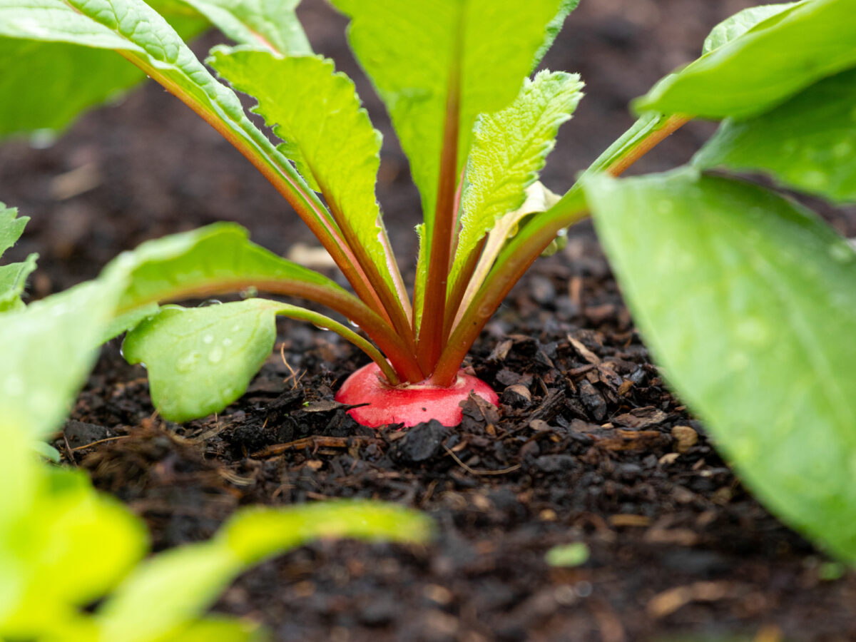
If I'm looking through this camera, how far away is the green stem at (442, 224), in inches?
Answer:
8.0
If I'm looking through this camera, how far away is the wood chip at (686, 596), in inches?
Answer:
6.2
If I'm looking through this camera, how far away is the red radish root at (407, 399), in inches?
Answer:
8.5
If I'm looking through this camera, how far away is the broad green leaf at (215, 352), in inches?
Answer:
7.7
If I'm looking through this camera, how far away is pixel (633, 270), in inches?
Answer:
6.4
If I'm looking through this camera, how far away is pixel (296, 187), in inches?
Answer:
8.9
